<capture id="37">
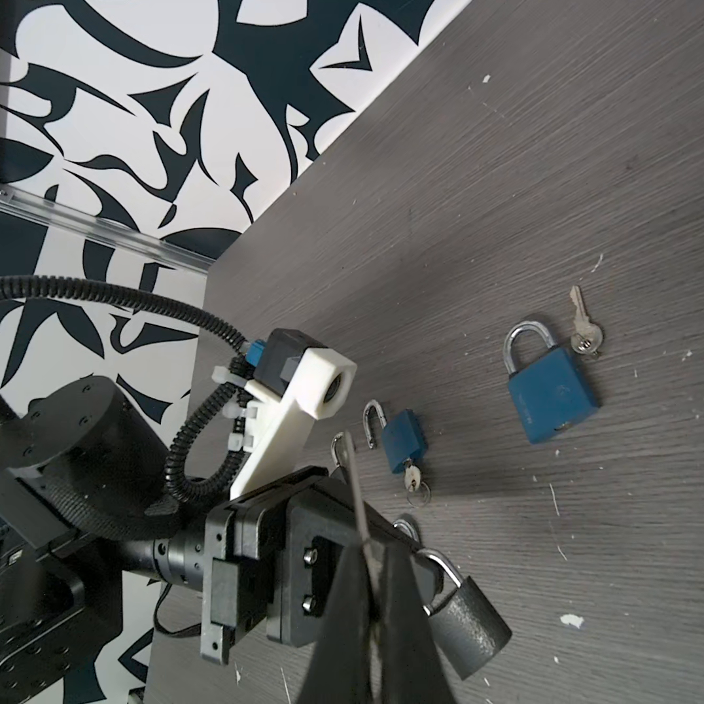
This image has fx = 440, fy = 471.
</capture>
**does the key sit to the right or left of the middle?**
Right

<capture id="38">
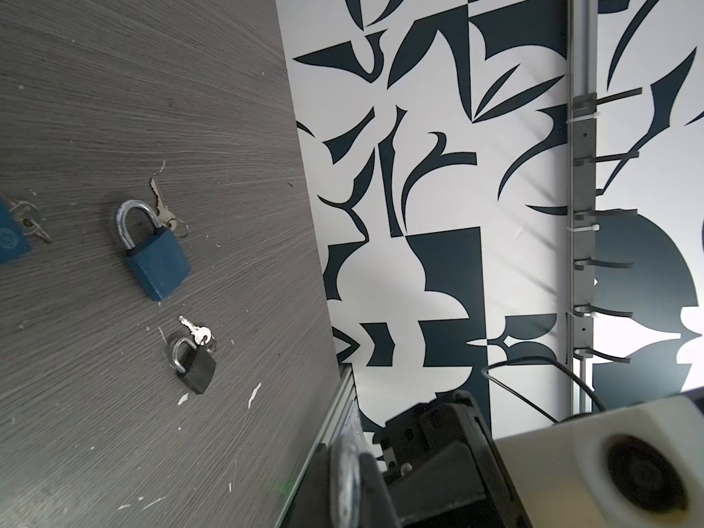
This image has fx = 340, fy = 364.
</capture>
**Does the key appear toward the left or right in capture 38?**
Left

